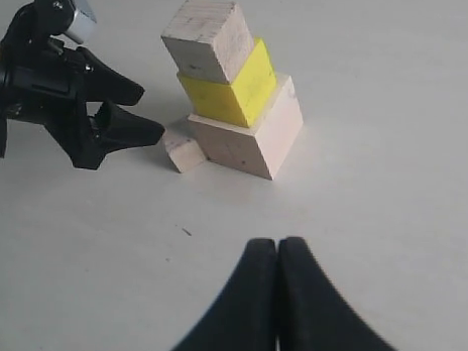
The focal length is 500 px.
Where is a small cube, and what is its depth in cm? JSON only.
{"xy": [208, 40], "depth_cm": 38.5}
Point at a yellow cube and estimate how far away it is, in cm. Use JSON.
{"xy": [237, 103], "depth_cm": 44.0}
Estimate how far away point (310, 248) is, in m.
0.471
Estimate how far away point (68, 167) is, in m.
0.606
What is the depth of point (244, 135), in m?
0.472
